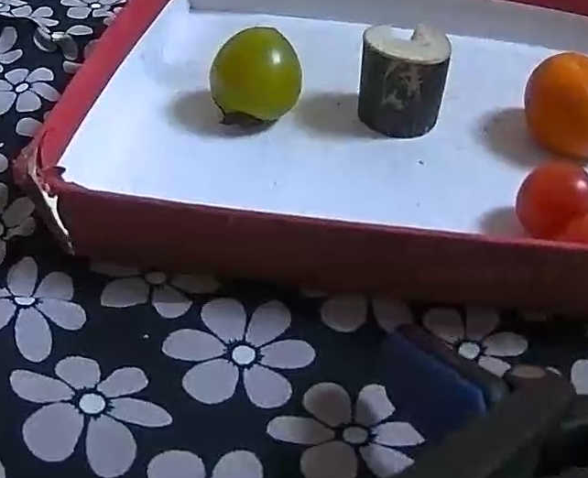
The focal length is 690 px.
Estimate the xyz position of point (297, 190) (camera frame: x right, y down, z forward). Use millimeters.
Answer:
(1, -16, 229)

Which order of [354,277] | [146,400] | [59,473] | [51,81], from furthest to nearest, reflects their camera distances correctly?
[51,81]
[354,277]
[146,400]
[59,473]

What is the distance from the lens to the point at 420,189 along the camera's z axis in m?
0.24

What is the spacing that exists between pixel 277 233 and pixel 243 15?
0.19m

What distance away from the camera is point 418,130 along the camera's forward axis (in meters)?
0.26

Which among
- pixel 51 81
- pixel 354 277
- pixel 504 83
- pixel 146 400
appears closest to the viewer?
pixel 146 400

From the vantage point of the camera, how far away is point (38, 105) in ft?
0.83

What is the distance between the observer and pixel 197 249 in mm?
181

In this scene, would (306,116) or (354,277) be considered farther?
(306,116)

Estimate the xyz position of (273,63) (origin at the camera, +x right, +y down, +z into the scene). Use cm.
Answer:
(-0.7, -6.3, 24.2)

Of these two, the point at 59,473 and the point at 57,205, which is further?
the point at 57,205

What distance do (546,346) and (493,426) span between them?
10.8 centimetres

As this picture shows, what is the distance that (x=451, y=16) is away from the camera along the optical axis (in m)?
0.32

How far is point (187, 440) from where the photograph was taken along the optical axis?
0.485 ft

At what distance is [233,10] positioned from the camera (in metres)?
0.32

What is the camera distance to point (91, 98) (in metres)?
0.22

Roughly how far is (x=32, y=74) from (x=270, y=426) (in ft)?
0.64

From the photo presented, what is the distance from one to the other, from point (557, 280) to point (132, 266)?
0.12 meters

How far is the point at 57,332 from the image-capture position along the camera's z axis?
16.9 cm

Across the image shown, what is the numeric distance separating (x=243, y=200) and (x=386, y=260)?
0.208 ft

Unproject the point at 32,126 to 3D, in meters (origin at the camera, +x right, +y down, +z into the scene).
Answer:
(-0.099, -0.042, 0.243)

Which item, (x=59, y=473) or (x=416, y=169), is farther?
(x=416, y=169)

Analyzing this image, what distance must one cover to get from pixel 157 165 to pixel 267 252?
2.82 inches
